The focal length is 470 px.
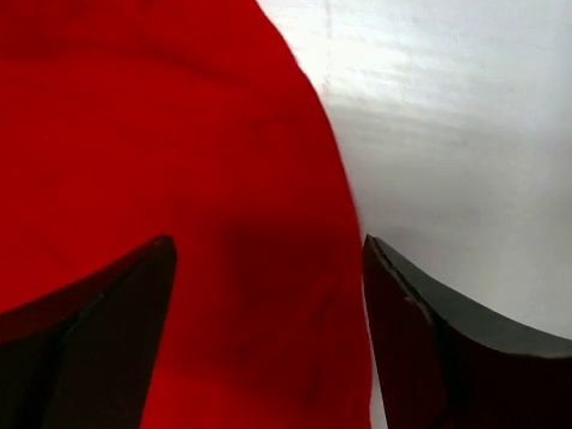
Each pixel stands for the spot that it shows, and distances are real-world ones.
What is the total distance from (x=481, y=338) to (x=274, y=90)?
131 mm

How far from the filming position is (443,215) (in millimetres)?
183

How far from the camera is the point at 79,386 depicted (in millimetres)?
83

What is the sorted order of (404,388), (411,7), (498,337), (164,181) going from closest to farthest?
(498,337) < (404,388) < (411,7) < (164,181)

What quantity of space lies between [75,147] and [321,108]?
0.332 feet

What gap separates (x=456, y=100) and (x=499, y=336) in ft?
0.40

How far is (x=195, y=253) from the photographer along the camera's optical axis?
0.636 ft

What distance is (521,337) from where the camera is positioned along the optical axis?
0.07 m

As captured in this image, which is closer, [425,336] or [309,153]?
[425,336]

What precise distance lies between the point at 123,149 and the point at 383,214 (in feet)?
0.35

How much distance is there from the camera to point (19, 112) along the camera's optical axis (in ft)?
0.62

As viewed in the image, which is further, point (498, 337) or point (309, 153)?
point (309, 153)

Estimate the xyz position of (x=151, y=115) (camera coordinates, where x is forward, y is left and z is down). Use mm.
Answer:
(184, 53, -39)

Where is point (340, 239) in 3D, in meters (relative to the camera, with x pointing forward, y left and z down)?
(0.188, -0.022, 0.010)

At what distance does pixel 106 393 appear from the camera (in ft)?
0.31

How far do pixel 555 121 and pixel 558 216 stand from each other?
0.04 m

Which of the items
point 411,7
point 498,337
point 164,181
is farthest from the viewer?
point 164,181

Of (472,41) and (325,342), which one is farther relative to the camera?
(325,342)

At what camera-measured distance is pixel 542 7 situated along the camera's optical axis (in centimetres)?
16.5

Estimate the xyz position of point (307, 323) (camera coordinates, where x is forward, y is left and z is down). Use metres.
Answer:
(0.195, -0.009, 0.045)

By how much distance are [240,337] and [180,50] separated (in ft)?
0.39

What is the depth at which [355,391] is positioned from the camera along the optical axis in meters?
0.20

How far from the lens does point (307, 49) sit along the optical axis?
17.5 cm
